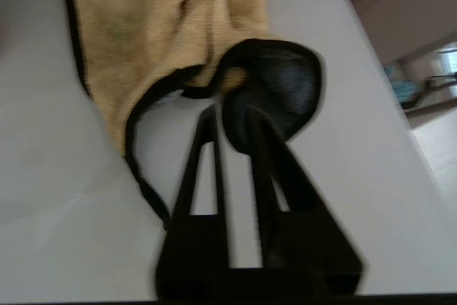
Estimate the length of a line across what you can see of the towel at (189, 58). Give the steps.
Real size ≈ 12.6 cm
Endpoints: (98, 107), (267, 18)
Size in the image = sqrt((267 - 98)^2 + (107 - 18)^2) = 191 px
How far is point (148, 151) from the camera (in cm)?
21.3
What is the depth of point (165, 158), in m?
0.214
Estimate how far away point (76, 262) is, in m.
0.186
